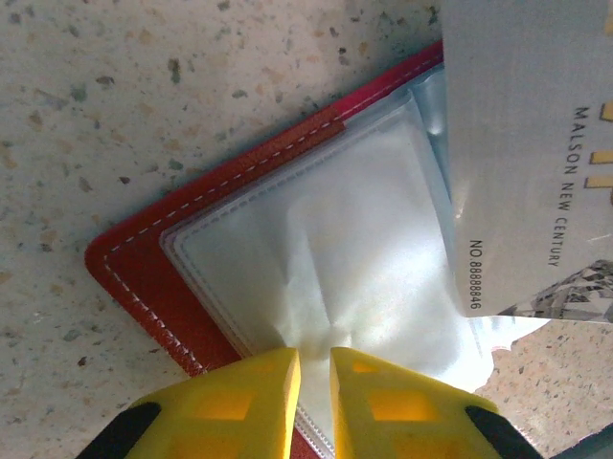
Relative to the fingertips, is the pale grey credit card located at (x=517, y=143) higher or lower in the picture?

In the picture, the pale grey credit card located at (x=517, y=143) appears higher than the fingertips.

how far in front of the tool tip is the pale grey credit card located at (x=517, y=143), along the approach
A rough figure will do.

To be level with the pale grey credit card located at (x=517, y=143), the gripper must still advance 8mm.

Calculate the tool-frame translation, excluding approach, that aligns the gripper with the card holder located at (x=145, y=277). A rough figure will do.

The end effector points straight at the card holder located at (x=145, y=277) after shifting 35mm left and 28mm up.

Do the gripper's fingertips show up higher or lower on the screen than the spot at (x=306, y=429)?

In the photo, the gripper's fingertips appear higher than the spot at (x=306, y=429).

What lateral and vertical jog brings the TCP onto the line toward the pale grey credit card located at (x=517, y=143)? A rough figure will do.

The horizontal and vertical correction to target the pale grey credit card located at (x=517, y=143) is 42mm right and 54mm up.

